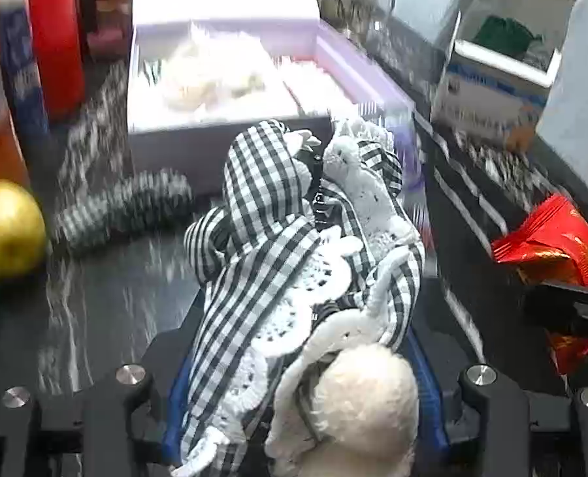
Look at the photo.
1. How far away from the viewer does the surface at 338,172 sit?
96 millimetres
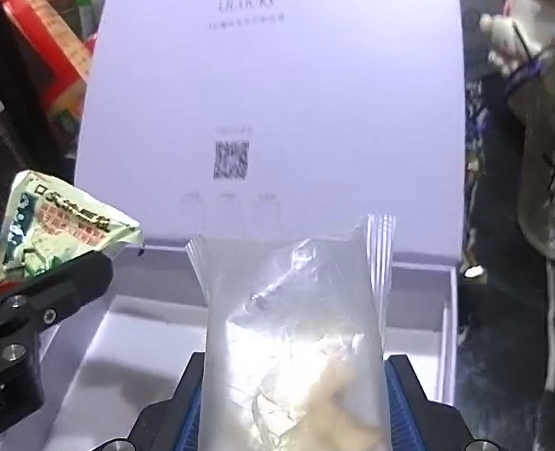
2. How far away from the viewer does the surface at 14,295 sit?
130 millimetres
